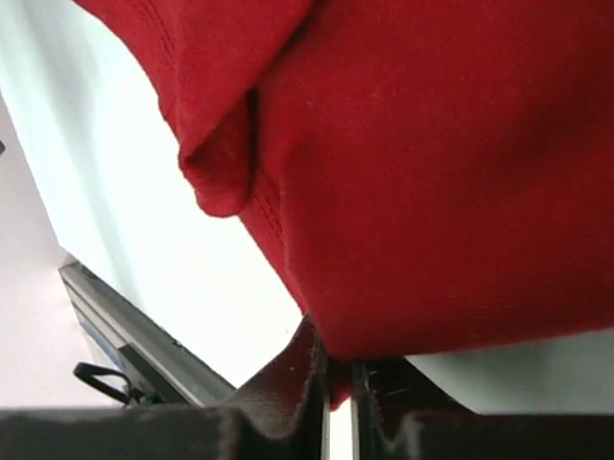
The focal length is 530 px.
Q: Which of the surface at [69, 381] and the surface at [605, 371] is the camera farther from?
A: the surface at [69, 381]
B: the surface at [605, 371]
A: A: the surface at [69, 381]
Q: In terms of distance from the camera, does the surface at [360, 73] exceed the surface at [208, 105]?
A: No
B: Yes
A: A: No
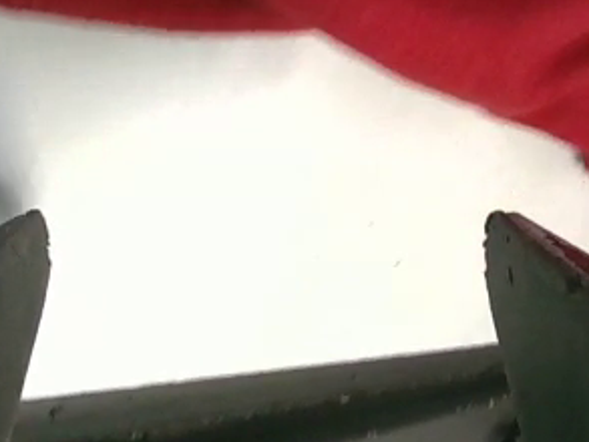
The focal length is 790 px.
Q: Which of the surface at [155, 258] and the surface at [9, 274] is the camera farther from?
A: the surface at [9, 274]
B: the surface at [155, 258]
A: B: the surface at [155, 258]
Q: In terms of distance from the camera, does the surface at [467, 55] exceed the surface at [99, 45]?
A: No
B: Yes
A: B: Yes
